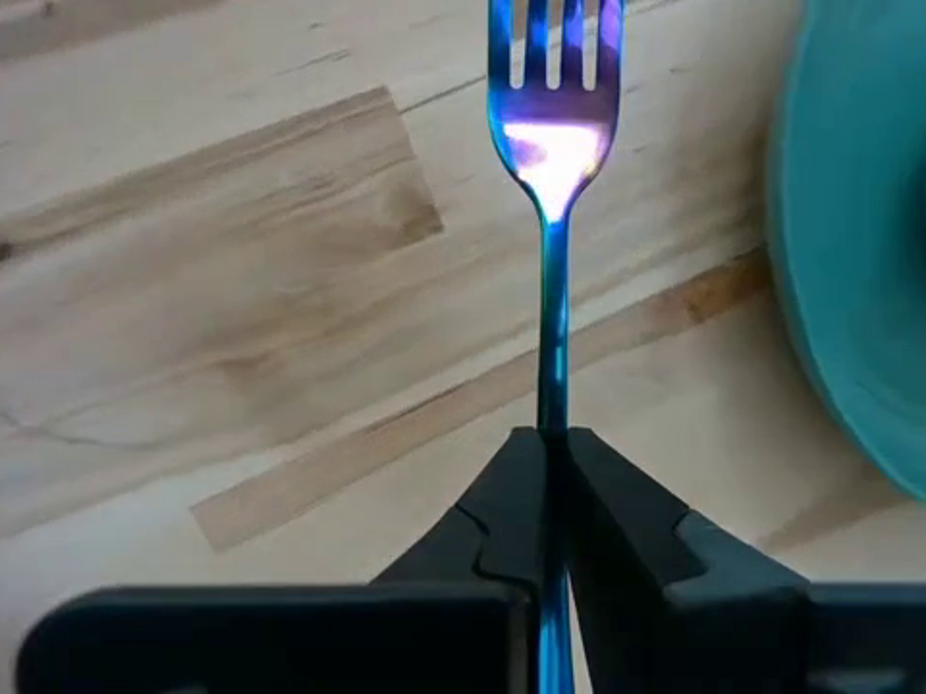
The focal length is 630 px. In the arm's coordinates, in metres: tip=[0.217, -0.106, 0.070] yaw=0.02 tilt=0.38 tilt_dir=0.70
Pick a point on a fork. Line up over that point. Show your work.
Fork: pixel (556, 133)
Spot straight below the gripper: (443, 374)
Error right in the image ≈ 0.000 m
Error up in the image ≈ 0.057 m
Image right, in the arm's axes = (cos(yaw), sin(yaw)) = (cos(0.02), sin(0.02)) = (1.000, 0.020)
Image up, in the arm's axes = (-sin(yaw), cos(yaw)) = (-0.020, 1.000)
Move = error right × image right + error up × image up = 0.000 × (1.000, 0.020) + 0.057 × (-0.020, 1.000) = (-0.001, 0.057) m
Goal = tip + move = (0.217, -0.106) + (-0.001, 0.057) = (0.216, -0.049) m
Distance to move = √((-0.001)² + 0.057²) = 0.057 m
Lined up before moving (within 0.02 m)? 0.057 ≥ 0.02, so no
